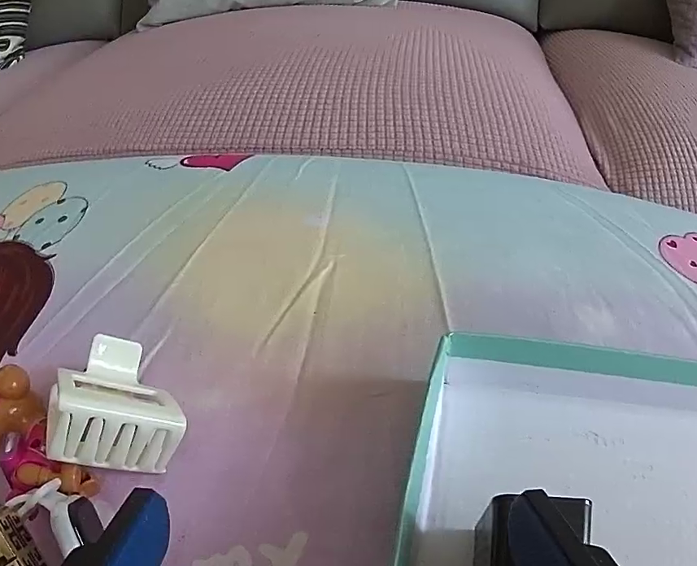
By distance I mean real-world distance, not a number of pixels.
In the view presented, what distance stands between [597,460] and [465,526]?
6.0 centimetres

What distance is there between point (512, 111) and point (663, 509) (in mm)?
355

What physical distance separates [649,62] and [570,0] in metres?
0.236

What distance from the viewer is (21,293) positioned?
0.256m

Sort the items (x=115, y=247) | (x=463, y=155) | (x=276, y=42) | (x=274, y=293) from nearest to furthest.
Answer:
(x=274, y=293) → (x=115, y=247) → (x=463, y=155) → (x=276, y=42)

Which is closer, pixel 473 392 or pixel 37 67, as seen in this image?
pixel 473 392

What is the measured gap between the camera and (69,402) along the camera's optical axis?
0.498 ft

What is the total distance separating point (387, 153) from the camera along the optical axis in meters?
0.375

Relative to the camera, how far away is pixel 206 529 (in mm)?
164

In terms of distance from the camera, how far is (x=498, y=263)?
250 millimetres

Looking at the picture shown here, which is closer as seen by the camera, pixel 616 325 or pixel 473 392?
pixel 473 392

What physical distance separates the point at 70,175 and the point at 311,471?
0.325 metres

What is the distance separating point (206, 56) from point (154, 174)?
0.264 m

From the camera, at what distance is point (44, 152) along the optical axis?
1.400 feet

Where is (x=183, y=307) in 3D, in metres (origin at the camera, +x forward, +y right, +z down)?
(0.240, -0.082, 0.011)

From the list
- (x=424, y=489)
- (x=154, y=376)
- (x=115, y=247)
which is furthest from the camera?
(x=115, y=247)

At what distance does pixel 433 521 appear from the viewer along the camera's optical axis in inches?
6.27

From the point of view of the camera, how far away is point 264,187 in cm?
31.3

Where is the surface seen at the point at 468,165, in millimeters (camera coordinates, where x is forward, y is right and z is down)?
(368, 91, -92)

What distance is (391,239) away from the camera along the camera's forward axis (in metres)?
0.266

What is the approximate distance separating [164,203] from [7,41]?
85.9 centimetres

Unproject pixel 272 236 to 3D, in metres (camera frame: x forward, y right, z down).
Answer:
(0.274, -0.041, -0.026)

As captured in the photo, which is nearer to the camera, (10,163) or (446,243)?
(446,243)
